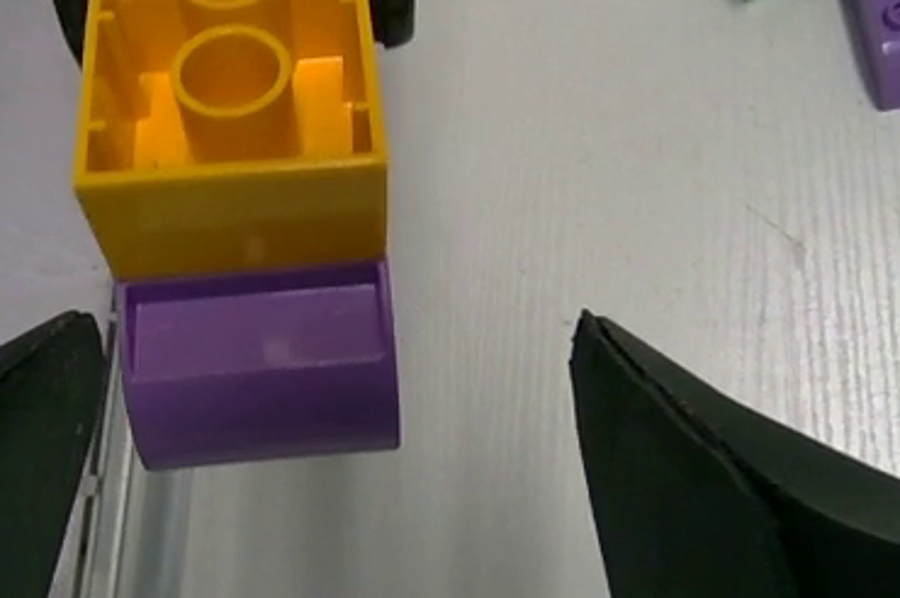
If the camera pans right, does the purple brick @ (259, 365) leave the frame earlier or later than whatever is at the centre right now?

Earlier.

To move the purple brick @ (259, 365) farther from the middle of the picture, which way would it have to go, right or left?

Left.

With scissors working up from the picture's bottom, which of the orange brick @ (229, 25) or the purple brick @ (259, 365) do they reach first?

The purple brick.

